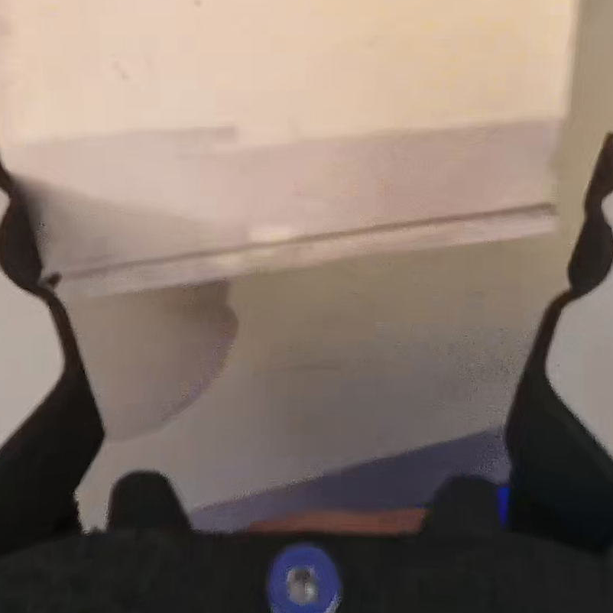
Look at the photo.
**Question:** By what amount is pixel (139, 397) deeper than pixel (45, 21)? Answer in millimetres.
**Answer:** 117

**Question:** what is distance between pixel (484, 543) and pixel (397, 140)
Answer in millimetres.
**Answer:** 73

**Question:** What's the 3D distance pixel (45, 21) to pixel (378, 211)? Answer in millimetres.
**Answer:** 68

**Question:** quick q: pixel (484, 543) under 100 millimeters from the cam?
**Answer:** Yes

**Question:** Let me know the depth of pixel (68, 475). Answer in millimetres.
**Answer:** 80

